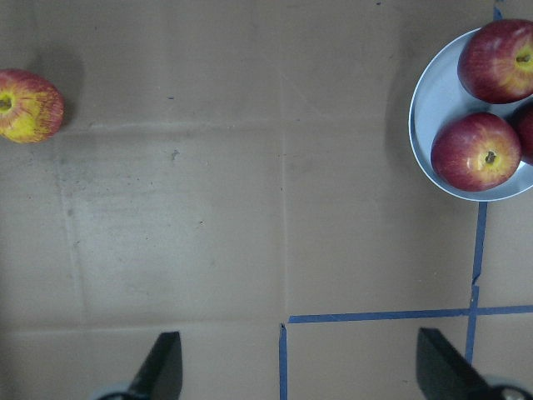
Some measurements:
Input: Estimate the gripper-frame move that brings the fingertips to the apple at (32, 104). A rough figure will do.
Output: It's 24 cm left, 13 cm up and 21 cm forward.
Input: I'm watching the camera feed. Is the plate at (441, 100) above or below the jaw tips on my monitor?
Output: In the photo, the plate at (441, 100) is above the jaw tips.
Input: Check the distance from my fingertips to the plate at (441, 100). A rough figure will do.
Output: The gap is 35 cm.
